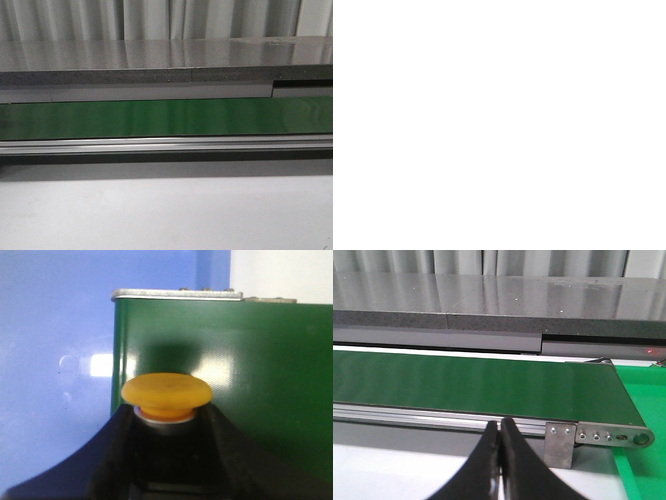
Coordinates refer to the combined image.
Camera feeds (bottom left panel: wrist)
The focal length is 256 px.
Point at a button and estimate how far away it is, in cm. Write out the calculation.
Location: (166, 392)
Edges: (122, 396), (212, 396)
Size in the image = 212 - 122 = 90 px
Physical size ≈ 4.1 cm
Distance = focal length · physical size / size in the image = 256 · 4.1 / 90 = 11.7 cm
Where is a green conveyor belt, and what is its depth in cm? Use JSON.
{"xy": [250, 380], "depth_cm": 14.8}
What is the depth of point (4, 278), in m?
0.222
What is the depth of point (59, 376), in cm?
21.9
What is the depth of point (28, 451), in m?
0.219
